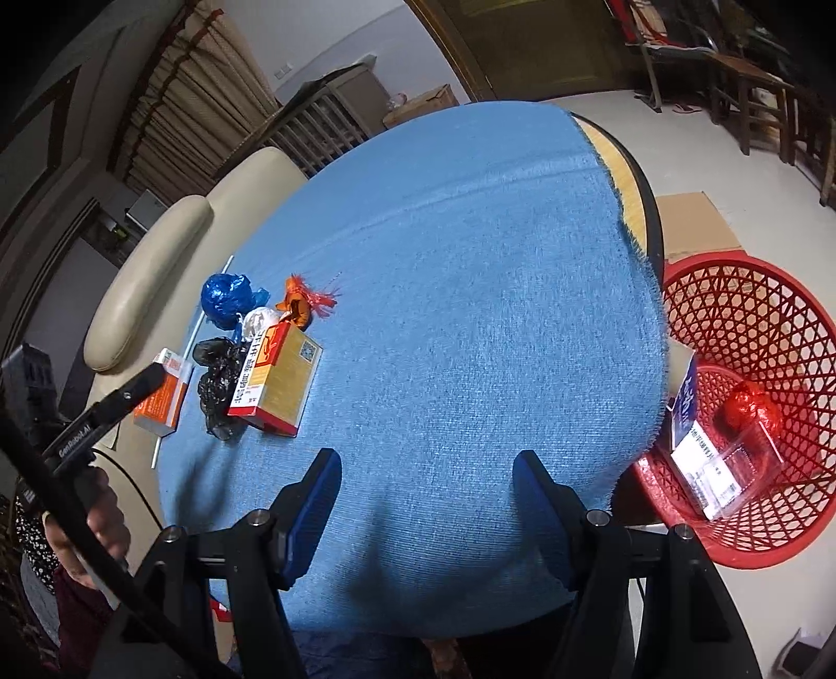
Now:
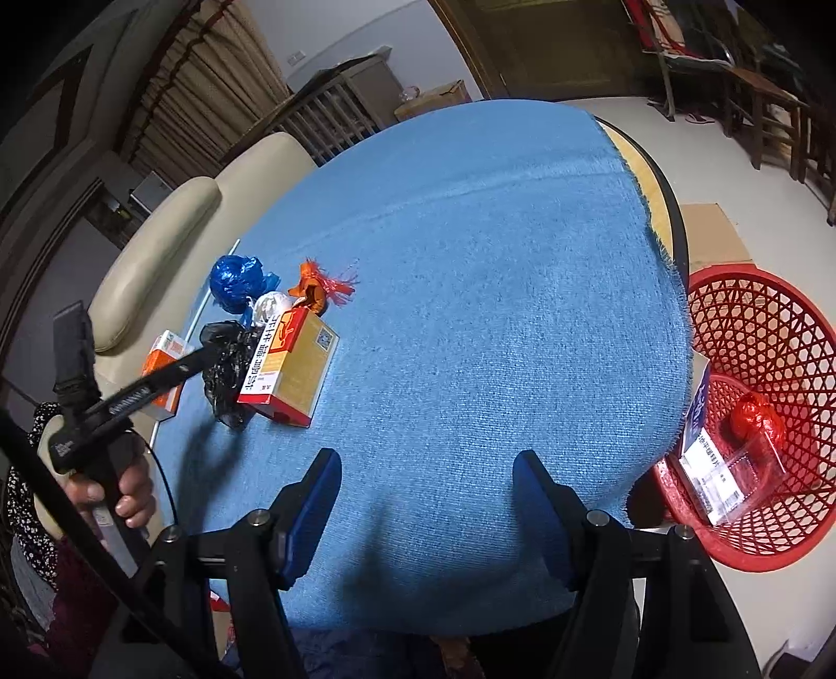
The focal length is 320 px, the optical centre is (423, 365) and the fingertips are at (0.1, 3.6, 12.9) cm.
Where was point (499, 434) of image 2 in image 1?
[468, 437]
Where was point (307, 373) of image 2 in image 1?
[291, 384]
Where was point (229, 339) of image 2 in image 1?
[220, 355]
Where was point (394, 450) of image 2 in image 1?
[372, 456]
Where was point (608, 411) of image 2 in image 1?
[577, 410]
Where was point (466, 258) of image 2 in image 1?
[441, 266]
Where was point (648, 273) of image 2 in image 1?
[620, 267]
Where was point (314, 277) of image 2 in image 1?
[299, 292]
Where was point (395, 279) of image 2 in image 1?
[375, 290]
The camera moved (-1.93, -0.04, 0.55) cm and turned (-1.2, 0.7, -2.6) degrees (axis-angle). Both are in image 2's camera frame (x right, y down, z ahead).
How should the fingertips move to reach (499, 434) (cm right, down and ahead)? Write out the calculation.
In image 1: (468, 437)
Lens distortion: small
With the camera's turn undone = (468, 437) rotated by (1.2, -0.7, 2.6) degrees = (461, 432)
Shift in x = 461 − 499 = -38 px
Pixels from centre = 461 − 423 = 38 px
Depth = (focal length × move right − pixels from centre × move ahead) ÷ shift = (320 × (-1.93) − 38 × 0.55) ÷ (-38) = (-617.6 − 20.9) ÷ (-38) = -638.5 ÷ (-38) = 16.8 cm
Right of the camera = (x − centre x) × depth ÷ focal length = (499 − 423) × 16.8 ÷ 320 = 4.0 cm
Down from the camera = (y − centre y) × depth ÷ focal length = (434 − 365) × 16.8 ÷ 320 = 3.6 cm
Offset = (right, down, depth) − fingertips = (4.0, 3.6, 16.8) − (0.1, 3.6, 12.9) = (3.9, 0.0, 3.9) cm
Between the fingers? no
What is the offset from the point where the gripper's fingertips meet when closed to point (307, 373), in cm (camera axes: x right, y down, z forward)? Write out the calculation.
In image 1: (291, 384)
Lens distortion: too large to triangulate
Depth ≈ 23.4 cm
Right of the camera ≈ -8.9 cm
Down from the camera ≈ 0.6 cm
Offset = (right, down, depth) − fingertips = (-8.9, 0.6, 23.4) − (0.1, 3.6, 12.9) = (-9.0, -3.0, 10.5) cm
Between the fingers? no
